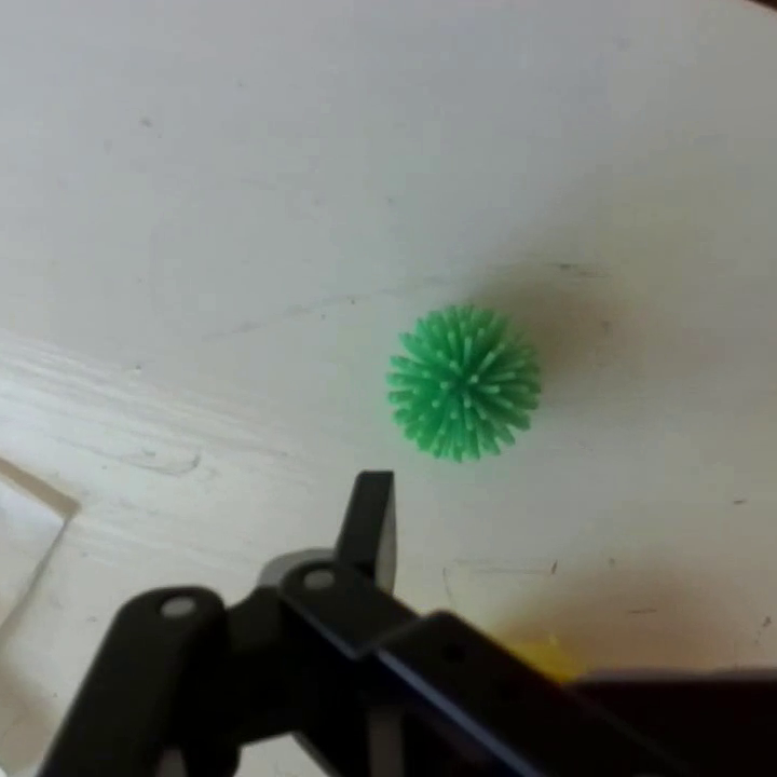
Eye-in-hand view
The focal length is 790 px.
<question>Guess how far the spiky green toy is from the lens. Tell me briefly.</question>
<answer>It's roughly 0.191 m from the lens.</answer>
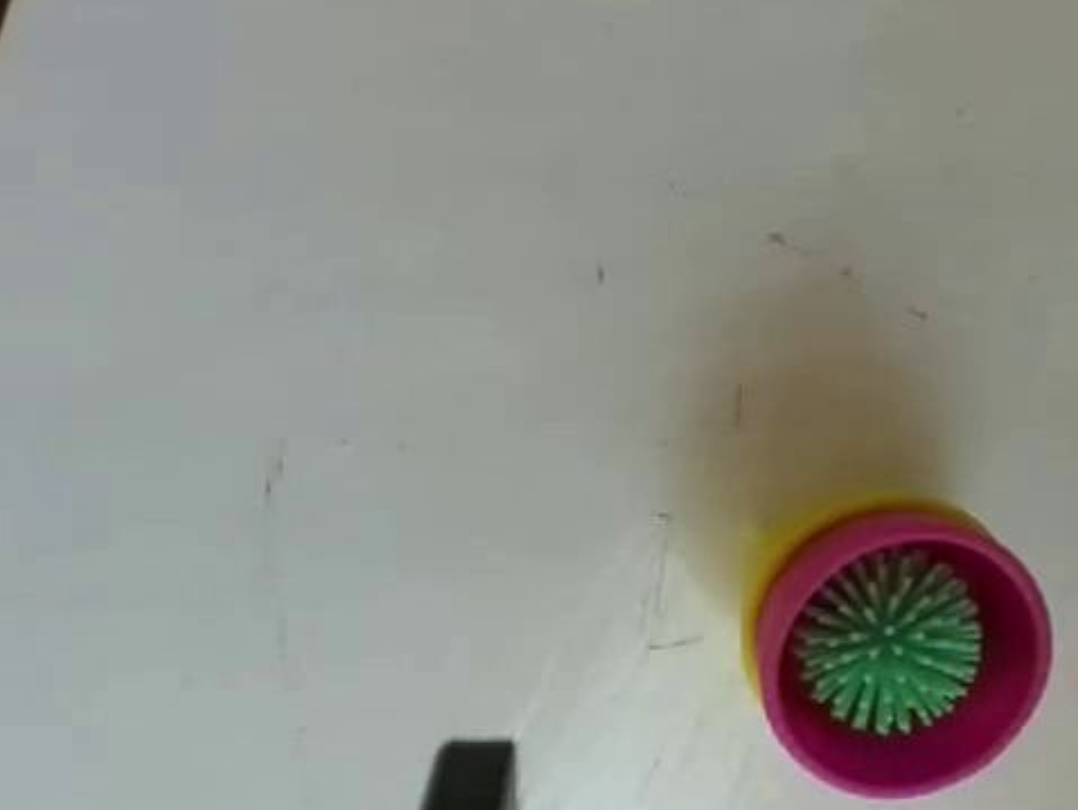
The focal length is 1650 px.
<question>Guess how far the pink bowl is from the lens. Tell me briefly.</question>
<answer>It's roughly 0.340 m from the lens.</answer>
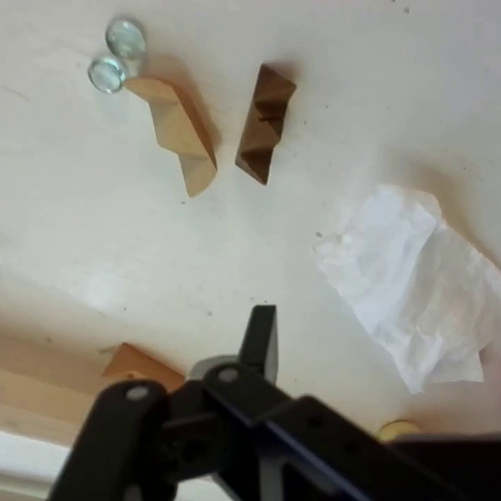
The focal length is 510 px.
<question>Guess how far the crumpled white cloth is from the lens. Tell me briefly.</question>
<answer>It's roughly 0.368 m from the lens.</answer>
